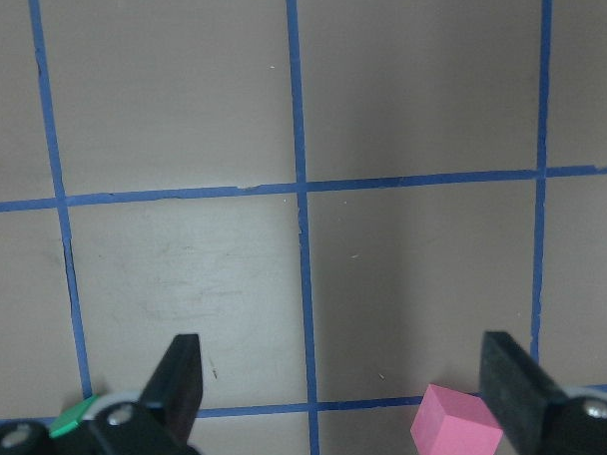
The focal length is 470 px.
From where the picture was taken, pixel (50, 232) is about 47 cm away.
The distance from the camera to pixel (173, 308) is 48 cm.
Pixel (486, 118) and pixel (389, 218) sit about 13 cm from each other.
